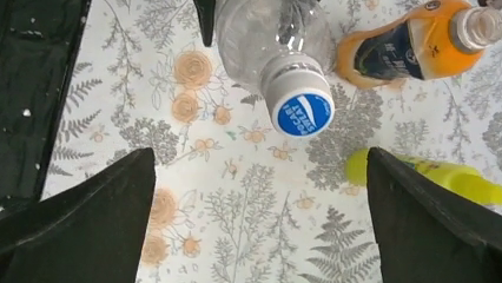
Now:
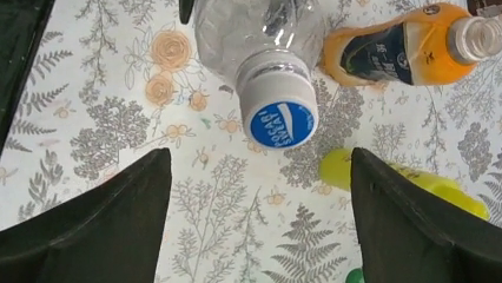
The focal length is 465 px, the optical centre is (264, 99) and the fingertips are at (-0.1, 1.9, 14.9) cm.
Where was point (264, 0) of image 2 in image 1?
[274, 14]
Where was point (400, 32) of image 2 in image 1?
[405, 30]
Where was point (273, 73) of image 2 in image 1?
[290, 73]
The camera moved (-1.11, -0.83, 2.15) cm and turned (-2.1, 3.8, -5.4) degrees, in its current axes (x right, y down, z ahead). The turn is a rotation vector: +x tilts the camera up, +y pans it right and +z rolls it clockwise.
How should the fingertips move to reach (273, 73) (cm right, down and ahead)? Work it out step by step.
Match in image 1: (290, 73)
Lens distortion: small
Corrected for the turn = (290, 73) rotated by (2.1, -3.8, 5.4) degrees = (262, 57)
Shift in y = 57 − 73 = -16 px
Pixels from centre = 57 − 99 = -42 px
Depth = (focal length × move down − pixels from centre × move ahead) ÷ shift = (465 × (-0.83) − (-42) × 2.15) ÷ (-16) = (-385.95 − (-90.3)) ÷ (-16) = -295.65 ÷ (-16) = 18.5 cm
Right of the camera = (x − centre x) × depth ÷ focal length = (273 − 264) × 18.5 ÷ 465 = 0.4 cm
Down from the camera = (y − centre y) × depth ÷ focal length = (73 − 99) × 18.5 ÷ 465 = -1.0 cm
Offset = (right, down, depth) − fingertips = (0.4, -1.0, 18.5) − (-0.1, 1.9, 14.9) = (0.5, -2.9, 3.6) cm
Would the fingertips close on that exact spot? no
